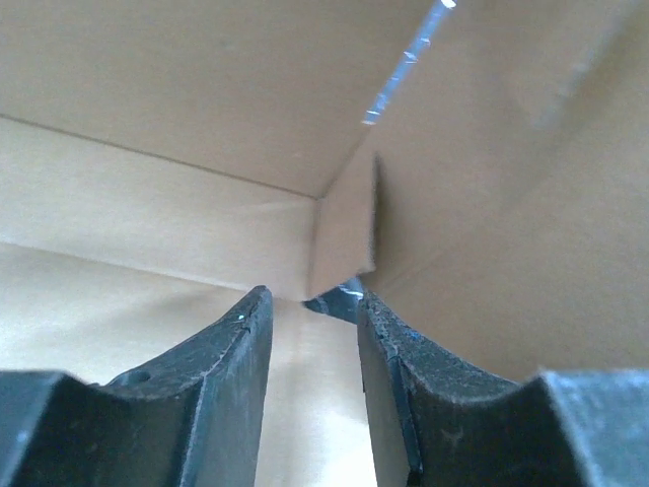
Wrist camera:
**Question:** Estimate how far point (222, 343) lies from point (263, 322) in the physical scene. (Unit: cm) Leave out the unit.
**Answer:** 3.1

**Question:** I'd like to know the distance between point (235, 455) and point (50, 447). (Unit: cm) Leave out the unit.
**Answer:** 6.0

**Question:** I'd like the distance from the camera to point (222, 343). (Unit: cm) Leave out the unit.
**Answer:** 9.6

